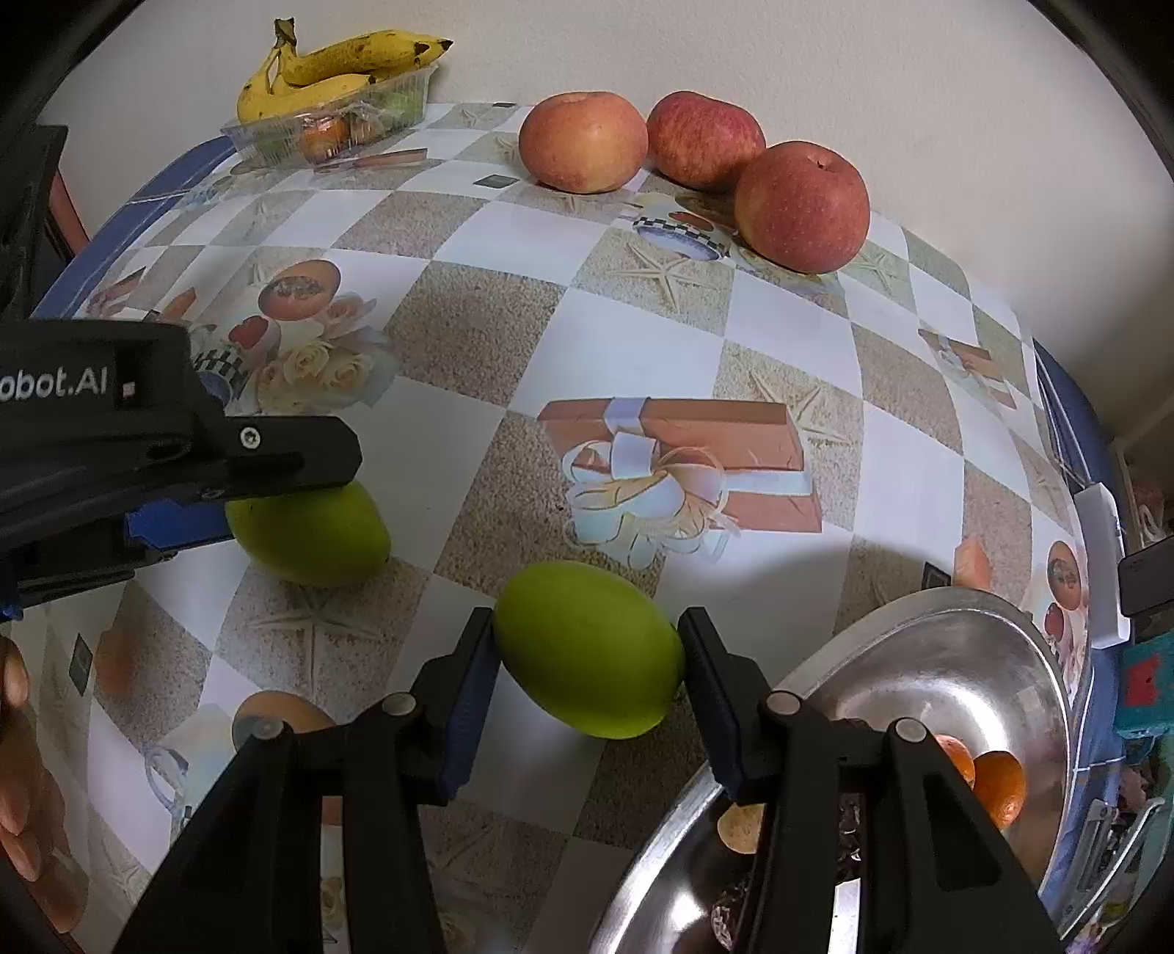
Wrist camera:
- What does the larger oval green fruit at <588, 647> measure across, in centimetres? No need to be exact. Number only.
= 5
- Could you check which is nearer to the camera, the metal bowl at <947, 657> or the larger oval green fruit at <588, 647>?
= larger oval green fruit
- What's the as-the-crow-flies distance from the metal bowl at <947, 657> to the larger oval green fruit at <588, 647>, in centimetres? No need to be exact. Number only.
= 14
